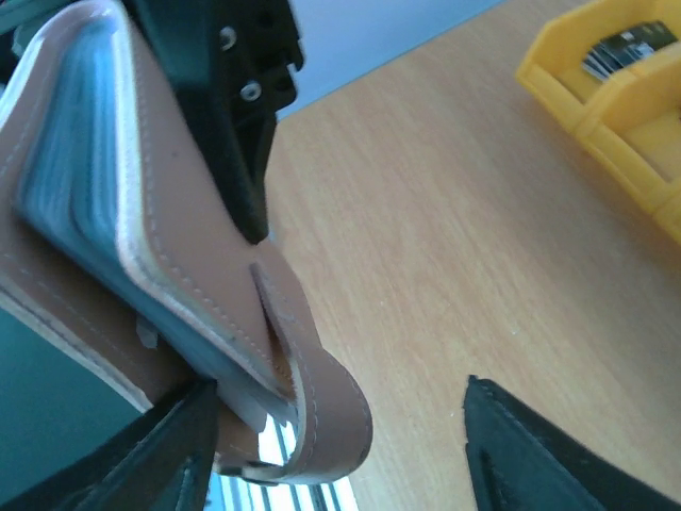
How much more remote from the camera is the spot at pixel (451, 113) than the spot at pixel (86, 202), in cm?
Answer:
49 centimetres farther.
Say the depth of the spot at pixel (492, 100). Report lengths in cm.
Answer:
Depth: 55 centimetres.
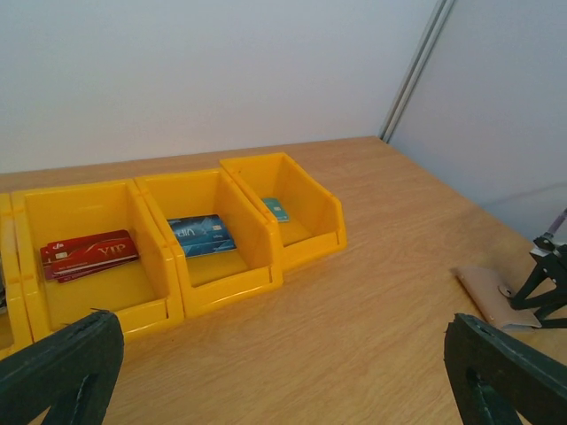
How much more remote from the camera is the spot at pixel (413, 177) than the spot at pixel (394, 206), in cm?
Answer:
12 centimetres farther.
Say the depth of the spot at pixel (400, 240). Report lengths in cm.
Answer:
Depth: 58 centimetres.
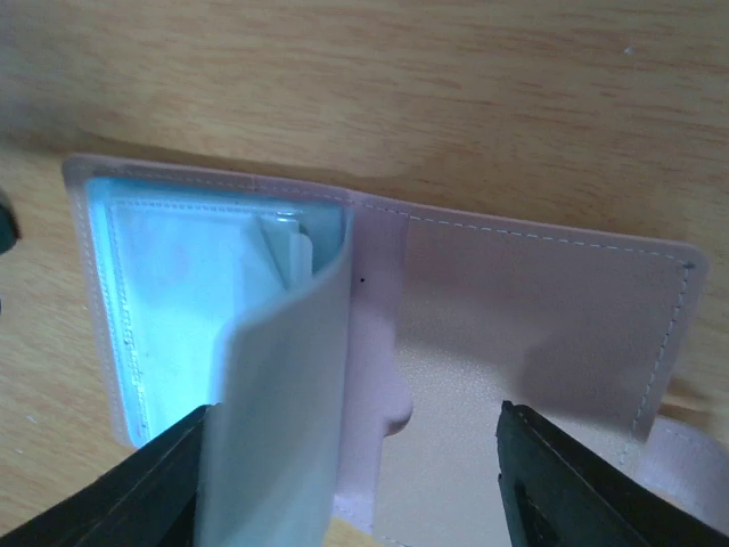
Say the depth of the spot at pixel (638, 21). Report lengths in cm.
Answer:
Depth: 8 centimetres.
